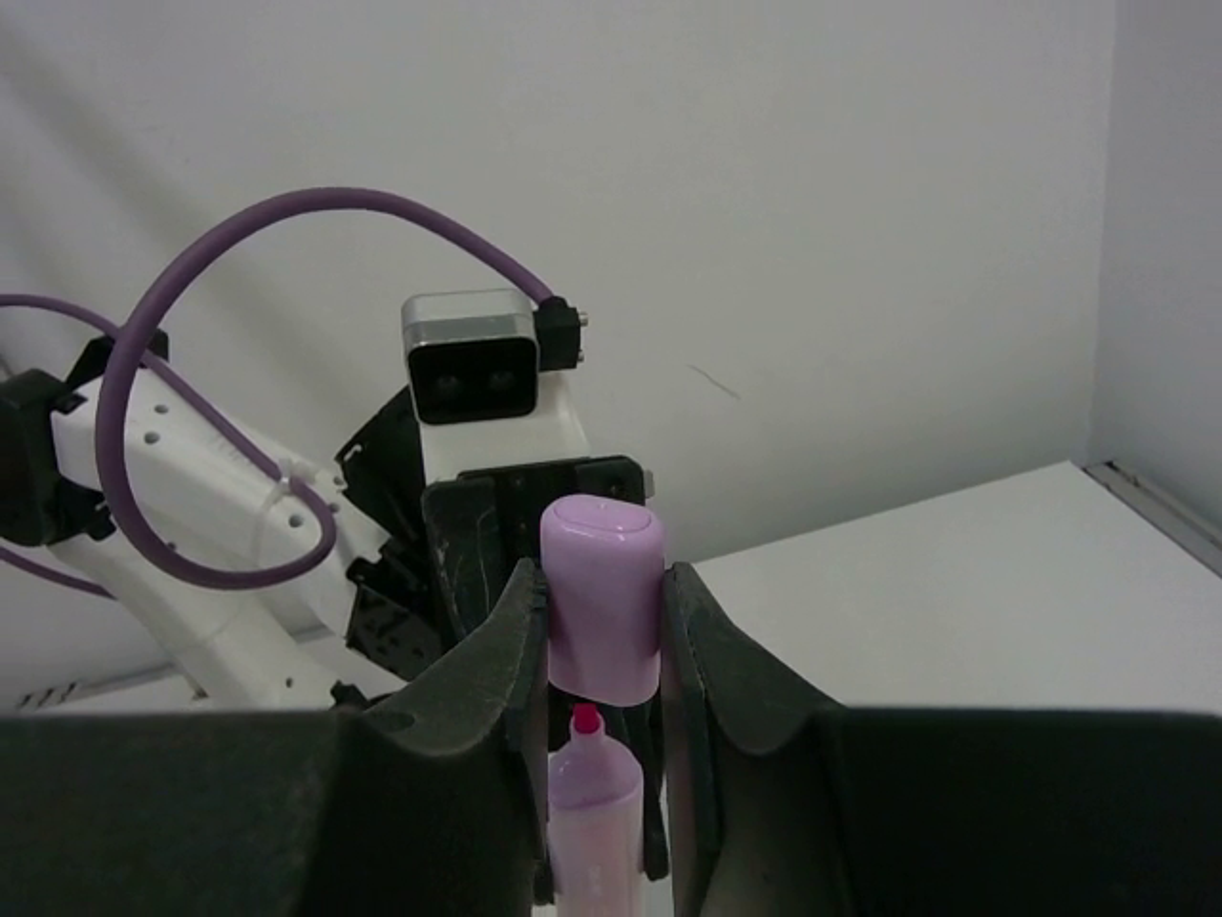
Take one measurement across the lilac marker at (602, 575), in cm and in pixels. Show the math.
True size ~ 4.1 cm
Endpoints: (602, 499), (602, 702)
Apparent size = 702 - 499 = 203 px
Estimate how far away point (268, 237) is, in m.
0.727
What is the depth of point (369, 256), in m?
0.745
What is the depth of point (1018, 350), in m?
0.851
